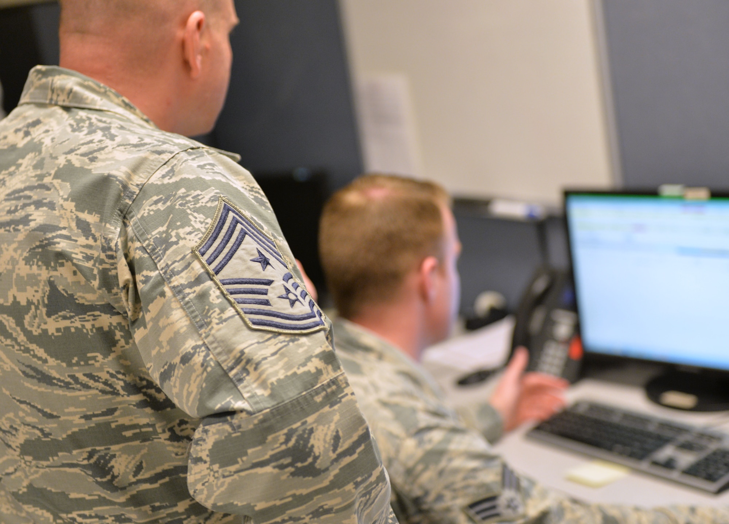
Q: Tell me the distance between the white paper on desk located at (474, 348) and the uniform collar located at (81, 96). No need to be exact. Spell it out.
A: Four feet.
